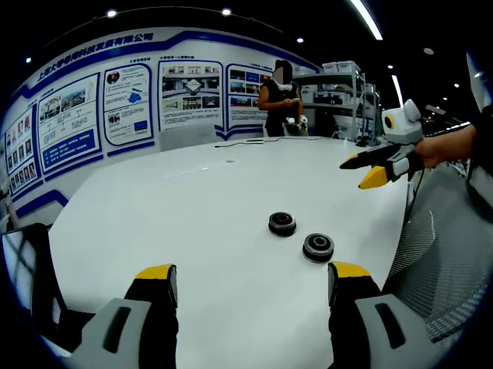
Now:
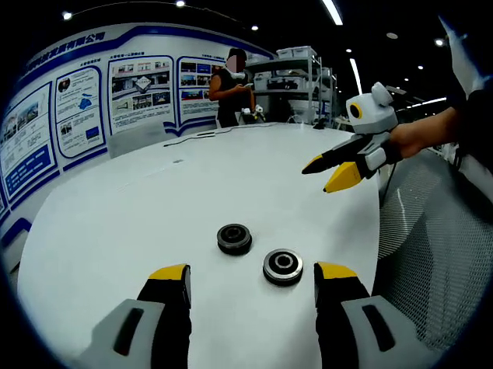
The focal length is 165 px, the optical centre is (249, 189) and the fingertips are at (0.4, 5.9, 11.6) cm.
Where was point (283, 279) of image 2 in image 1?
[319, 254]
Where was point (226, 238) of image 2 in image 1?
[277, 220]
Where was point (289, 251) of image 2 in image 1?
[324, 235]
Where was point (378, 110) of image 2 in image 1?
[407, 125]
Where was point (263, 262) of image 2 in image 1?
[303, 241]
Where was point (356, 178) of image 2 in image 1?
[384, 180]
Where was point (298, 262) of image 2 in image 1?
[330, 244]
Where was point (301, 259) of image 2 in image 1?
[332, 242]
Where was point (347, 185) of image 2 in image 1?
[376, 184]
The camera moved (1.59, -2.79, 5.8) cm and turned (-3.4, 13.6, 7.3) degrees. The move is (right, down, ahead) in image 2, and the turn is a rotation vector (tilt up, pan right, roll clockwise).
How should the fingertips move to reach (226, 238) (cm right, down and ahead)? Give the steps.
Same point in image 1: (277, 220)
Lens distortion: small
Corrected for the turn = (277, 220) rotated by (3.4, -13.6, -7.3) degrees = (241, 208)
Shift in y = 208 - 238 = -30 px
Pixels from centre = 208 - 189 = 19 px
Depth = (focal length * move down - pixels from centre * move ahead) / shift = (165 * (-2.79) - 19 * 5.8) / (-30) = (-460.35 - 110.2) / (-30) = -570.55 / (-30) = 19.0 cm
Right of the camera ~ -2.8 cm
Down from the camera ~ 5.8 cm
From the fingertips = (right, down, depth) - fingertips = (-2.8, 5.8, 19.0) - (0.4, 5.9, 11.6) = (-3.2, -0.1, 7.4) cm
If I closed now, would that point be between the fingertips? no
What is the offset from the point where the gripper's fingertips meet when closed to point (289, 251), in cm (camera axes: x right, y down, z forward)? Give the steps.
Same point in image 1: (324, 235)
Lens distortion: small
Corrected for the turn = (324, 235) rotated by (3.4, -13.6, -7.3) degrees = (284, 215)
Shift in y = 215 - 251 = -36 px
Pixels from centre = 215 - 189 = 26 px
Depth = (focal length * move down - pixels from centre * move ahead) / shift = (165 * (-2.79) - 26 * 5.8) / (-36) = (-460.35 - 150.8) / (-36) = -611.15 / (-36) = 17.0 cm
Right of the camera ~ 4.4 cm
Down from the camera ~ 6.9 cm
From the fingertips = (right, down, depth) - fingertips = (4.4, 6.9, 17.0) - (0.4, 5.9, 11.6) = (4.0, 1.0, 5.4) cm
If I closed now, would that point be between the fingertips? no
